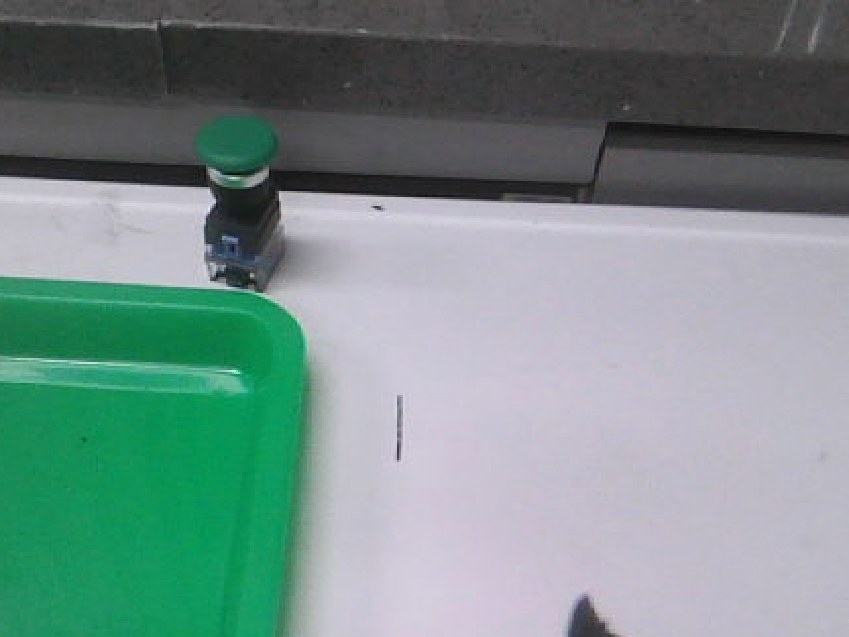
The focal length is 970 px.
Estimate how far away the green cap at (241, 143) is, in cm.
43.1
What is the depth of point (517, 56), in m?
0.463
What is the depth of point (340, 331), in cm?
47.0
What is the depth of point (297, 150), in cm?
52.6
